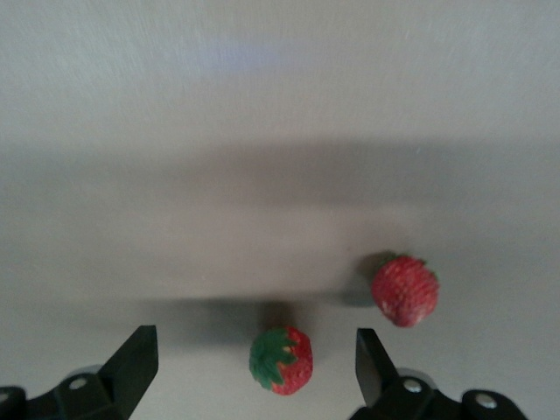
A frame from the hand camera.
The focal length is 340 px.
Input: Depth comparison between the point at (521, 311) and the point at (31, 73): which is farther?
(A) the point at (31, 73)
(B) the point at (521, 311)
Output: B
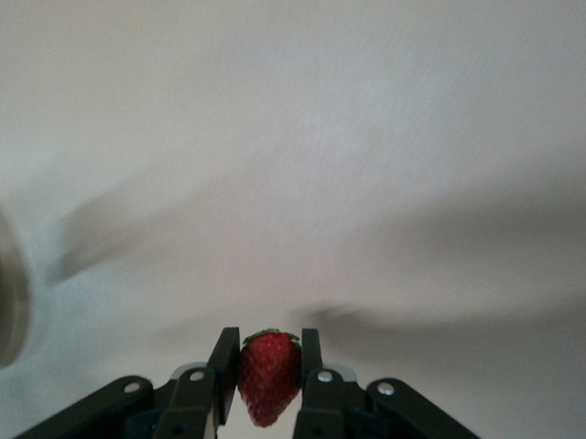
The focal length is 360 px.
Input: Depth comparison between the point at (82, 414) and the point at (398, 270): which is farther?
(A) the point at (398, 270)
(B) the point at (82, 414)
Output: A
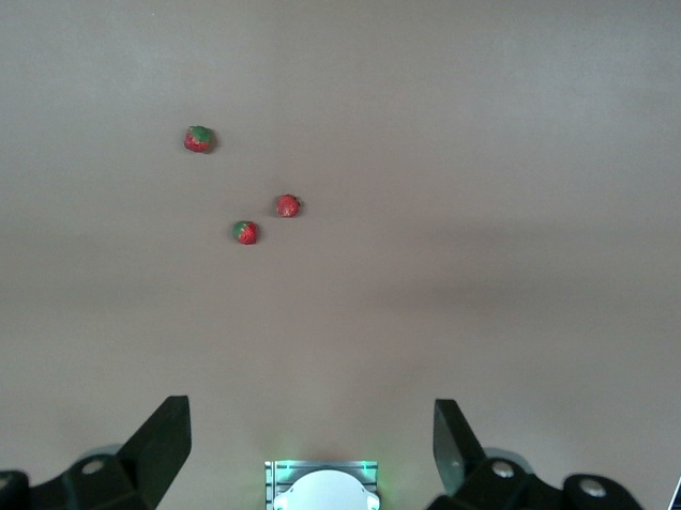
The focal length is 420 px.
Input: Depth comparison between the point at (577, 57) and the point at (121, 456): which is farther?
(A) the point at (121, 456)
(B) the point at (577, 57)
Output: B
